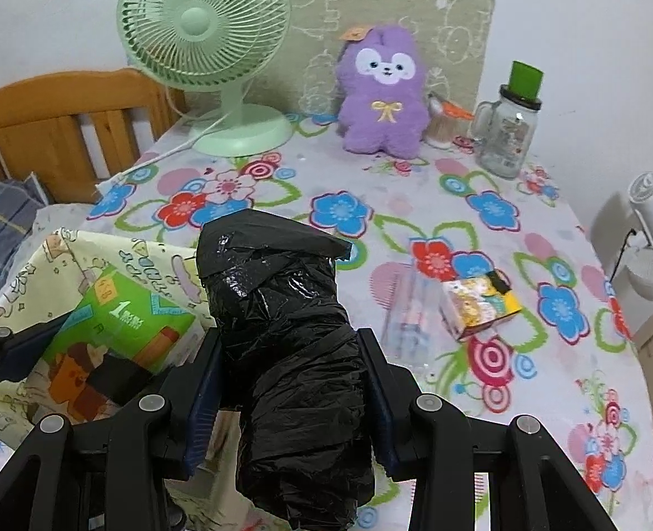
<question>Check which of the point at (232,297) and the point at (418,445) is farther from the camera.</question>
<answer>the point at (232,297)</answer>
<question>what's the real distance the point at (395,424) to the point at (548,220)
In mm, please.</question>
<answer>490 mm</answer>
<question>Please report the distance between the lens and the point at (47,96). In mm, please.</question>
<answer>517 mm</answer>
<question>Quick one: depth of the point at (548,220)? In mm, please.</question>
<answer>432 mm</answer>
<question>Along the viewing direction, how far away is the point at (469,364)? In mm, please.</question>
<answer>272 mm</answer>
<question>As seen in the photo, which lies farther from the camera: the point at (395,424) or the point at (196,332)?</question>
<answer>the point at (196,332)</answer>
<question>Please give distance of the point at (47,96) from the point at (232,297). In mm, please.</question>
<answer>833 mm</answer>
